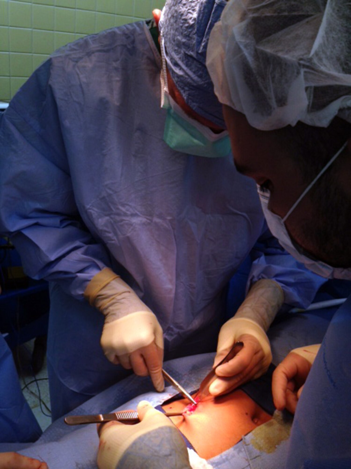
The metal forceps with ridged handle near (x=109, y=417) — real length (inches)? I'd put the metal forceps with ridged handle near (x=109, y=417) at 6.0 in.
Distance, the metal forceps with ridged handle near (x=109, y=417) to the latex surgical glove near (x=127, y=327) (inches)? Around 5.1 in.
